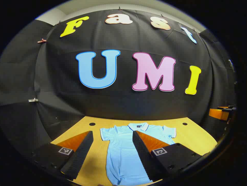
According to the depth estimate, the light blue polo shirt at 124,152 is 317 mm from the camera.
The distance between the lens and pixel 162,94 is 592 mm.
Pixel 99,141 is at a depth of 397 mm.
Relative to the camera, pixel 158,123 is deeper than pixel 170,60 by 127 mm.
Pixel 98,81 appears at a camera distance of 560 mm.
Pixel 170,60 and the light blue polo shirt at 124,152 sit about 735 mm from each other.
